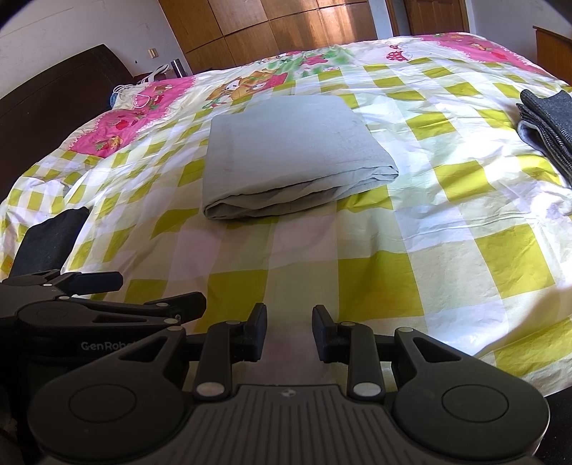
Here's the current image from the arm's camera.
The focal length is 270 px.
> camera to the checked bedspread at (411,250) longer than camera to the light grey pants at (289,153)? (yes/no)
No
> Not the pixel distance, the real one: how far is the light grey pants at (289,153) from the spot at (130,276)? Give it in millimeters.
222 mm
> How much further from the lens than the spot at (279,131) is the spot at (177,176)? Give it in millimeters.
67 mm
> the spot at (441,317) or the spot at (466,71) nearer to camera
The spot at (441,317)
